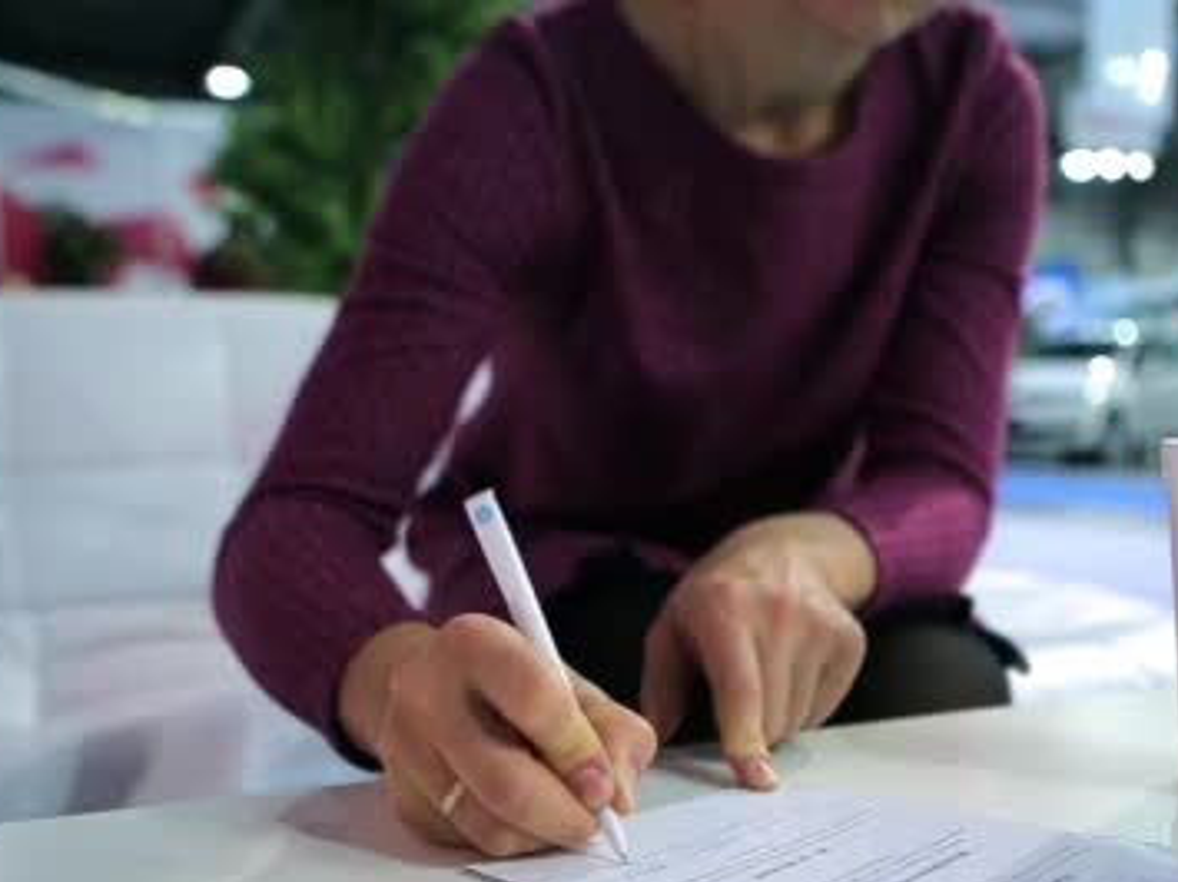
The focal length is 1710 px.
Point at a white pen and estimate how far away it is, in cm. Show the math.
Location: (525, 615)
Edge pixels: (479, 492), (628, 860)
Span in the image = √((628 - 479)² + (860 - 492)²) = 397 px
Physical span ≈ 12.9 cm
Depth = focal length × physical span / span in the image = 1710 × 12.9 / 397 = 55.6 cm
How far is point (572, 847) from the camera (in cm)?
57.9
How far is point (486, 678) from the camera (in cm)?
55.8
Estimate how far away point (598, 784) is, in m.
0.558
